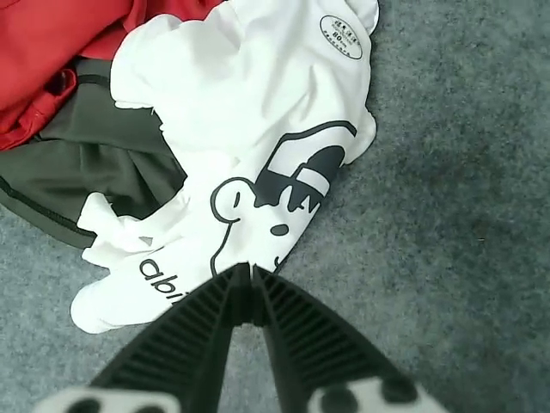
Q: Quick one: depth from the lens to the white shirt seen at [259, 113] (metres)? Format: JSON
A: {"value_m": 0.20}
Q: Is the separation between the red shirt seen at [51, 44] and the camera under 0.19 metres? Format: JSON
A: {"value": false}
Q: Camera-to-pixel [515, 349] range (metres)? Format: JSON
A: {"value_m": 0.25}
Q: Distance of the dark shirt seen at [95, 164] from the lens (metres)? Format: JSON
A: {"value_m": 0.26}
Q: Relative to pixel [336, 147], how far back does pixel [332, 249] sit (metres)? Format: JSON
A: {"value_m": 0.04}
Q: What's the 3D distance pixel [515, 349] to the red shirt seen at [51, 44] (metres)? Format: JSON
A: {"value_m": 0.36}
